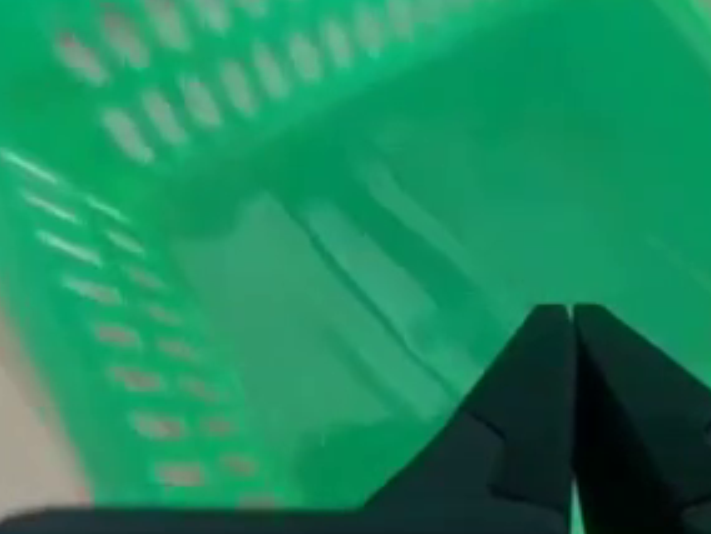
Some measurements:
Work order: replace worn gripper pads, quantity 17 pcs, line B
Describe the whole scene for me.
The camera is looking down into a green plastic basket that looks empty, with rows of slots along its sides and shiny reflections on its base. Dark gripper fingers come in from the lower right, and a bit of pale beige surface shows at the left edge.

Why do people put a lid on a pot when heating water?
It traps heat and steam, so the water boils faster.

Checking: how far is the open green basket @ [510, 143] from my camera right now?
About 0.302 m

Does the point at [407, 335] sit beyond the 0.1 m mark from the camera? Yes or no?
Yes

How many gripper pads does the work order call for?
17 pcs

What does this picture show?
A close view into a green plastic basket with slotted sides, with dark gripper fingers at the bottom right.

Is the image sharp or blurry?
It's fairly blurry, with soft edges throughout.

